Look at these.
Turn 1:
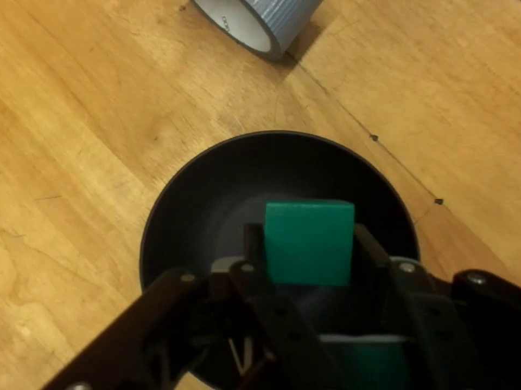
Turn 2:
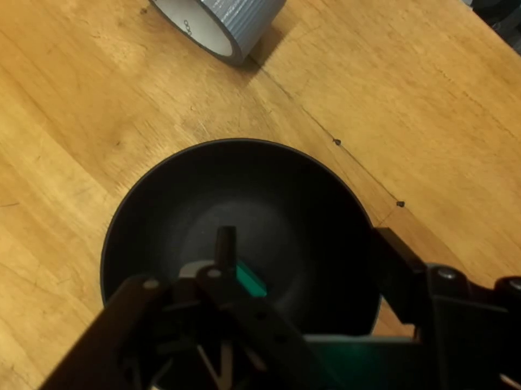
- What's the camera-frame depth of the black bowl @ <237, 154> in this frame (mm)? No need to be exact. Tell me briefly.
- 265 mm from the camera.
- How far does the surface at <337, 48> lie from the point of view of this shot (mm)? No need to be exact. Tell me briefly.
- That's 312 mm.
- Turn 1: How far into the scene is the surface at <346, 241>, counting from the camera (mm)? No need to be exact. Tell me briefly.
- Roughly 153 mm from the viewpoint.
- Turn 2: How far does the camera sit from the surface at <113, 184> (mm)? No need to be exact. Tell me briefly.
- Approximately 304 mm.
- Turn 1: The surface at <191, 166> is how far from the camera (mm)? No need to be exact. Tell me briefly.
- Roughly 245 mm from the viewpoint.
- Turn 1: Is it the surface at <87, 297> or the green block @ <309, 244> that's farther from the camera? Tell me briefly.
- It's the surface at <87, 297>.
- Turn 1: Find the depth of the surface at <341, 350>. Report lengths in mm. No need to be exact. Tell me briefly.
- I'd estimate 94 mm.
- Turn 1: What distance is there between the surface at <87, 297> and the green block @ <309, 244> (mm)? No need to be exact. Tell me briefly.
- Approximately 237 mm.
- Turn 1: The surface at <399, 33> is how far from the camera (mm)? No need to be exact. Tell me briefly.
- The camera is 309 mm from the surface at <399, 33>.
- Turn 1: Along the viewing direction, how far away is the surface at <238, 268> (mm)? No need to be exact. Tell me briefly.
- 126 mm from the camera.
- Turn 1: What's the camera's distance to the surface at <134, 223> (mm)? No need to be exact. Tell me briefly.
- 315 mm from the camera.
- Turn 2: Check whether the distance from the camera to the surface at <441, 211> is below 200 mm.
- Nope
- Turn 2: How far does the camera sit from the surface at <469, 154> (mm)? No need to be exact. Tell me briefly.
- The camera is 316 mm from the surface at <469, 154>.
